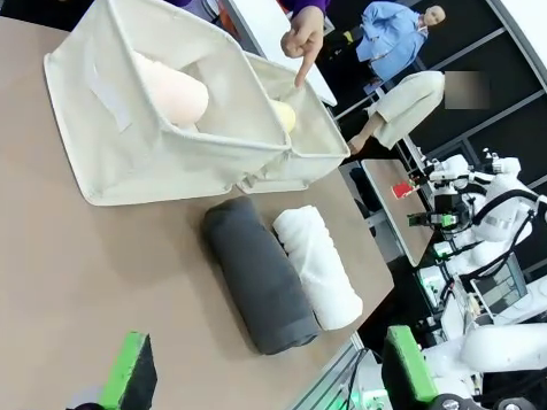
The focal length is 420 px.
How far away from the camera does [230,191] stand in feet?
2.16

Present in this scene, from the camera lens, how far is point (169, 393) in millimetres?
378

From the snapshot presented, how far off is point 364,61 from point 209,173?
8.052ft

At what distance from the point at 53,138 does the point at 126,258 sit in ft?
0.52

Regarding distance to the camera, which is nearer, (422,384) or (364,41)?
(422,384)

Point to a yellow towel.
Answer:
(285, 114)

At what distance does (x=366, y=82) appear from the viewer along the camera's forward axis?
2858 mm

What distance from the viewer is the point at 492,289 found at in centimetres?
266.9

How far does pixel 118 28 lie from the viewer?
0.38 m

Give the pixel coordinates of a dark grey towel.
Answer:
(256, 276)

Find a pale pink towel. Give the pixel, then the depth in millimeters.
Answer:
(172, 90), 530 millimeters

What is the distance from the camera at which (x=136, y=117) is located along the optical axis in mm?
383

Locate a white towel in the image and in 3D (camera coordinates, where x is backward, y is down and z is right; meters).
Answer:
(320,263), at (-0.657, 0.093, 0.075)

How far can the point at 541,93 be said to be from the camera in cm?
345.6

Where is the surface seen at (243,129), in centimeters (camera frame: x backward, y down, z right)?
(-62.8, -11.6, -4.6)

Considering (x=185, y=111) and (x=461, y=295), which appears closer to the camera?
(x=185, y=111)

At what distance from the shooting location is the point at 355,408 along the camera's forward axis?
916mm

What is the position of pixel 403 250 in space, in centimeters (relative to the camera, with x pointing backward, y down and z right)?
(-194.6, 21.9, 63.4)

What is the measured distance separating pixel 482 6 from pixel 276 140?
13.746 feet

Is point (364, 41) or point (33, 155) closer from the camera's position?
point (33, 155)

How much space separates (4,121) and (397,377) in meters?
0.42
